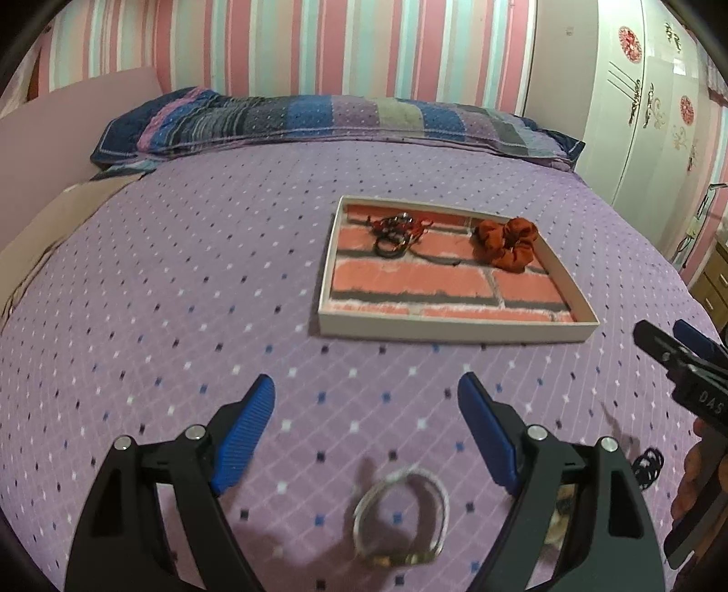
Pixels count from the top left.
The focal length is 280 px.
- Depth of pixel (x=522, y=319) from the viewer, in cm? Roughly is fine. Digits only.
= 29
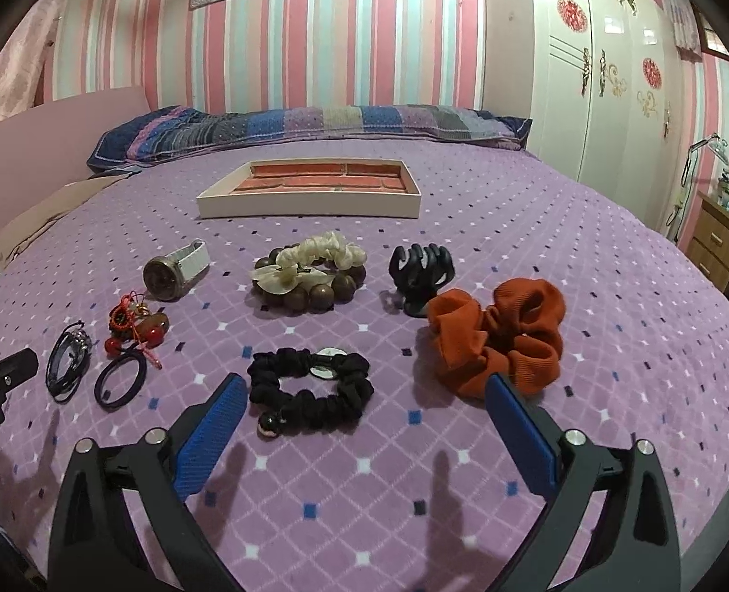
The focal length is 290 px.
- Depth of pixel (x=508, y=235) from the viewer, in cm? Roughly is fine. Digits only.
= 35
